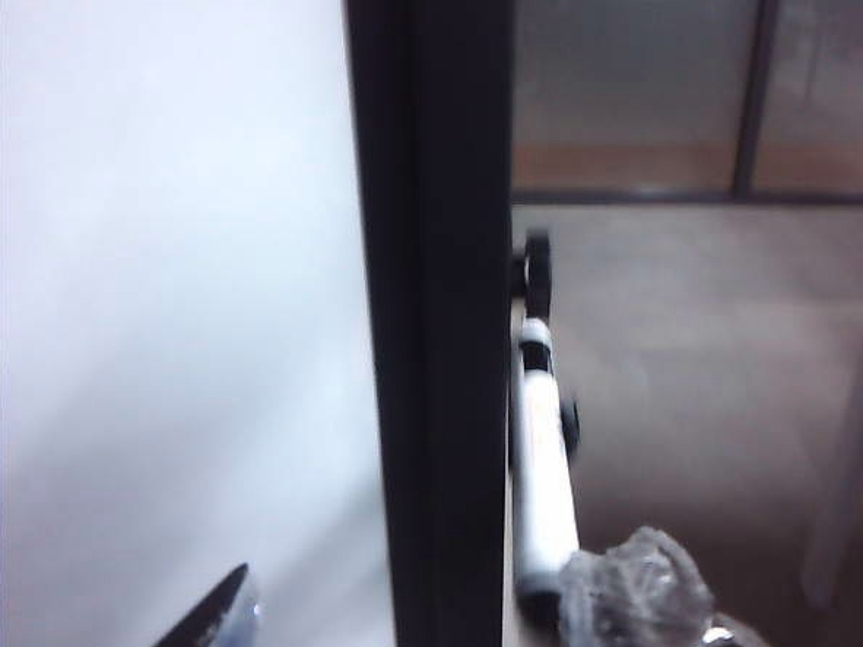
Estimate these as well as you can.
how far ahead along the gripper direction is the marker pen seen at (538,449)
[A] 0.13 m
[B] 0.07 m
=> [B]
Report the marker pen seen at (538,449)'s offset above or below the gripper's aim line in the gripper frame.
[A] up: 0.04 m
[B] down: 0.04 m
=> [B]
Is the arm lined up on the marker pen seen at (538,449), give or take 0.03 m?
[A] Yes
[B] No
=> [B]
